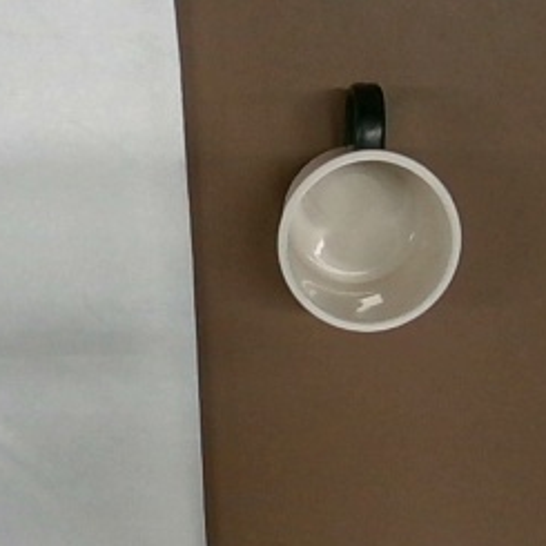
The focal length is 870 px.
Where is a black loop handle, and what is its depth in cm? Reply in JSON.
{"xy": [364, 96], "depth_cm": 46.2}
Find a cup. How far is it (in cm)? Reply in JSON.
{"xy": [368, 230], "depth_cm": 52.7}
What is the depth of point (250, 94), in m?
0.508
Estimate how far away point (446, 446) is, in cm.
56.9
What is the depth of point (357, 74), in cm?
50.3
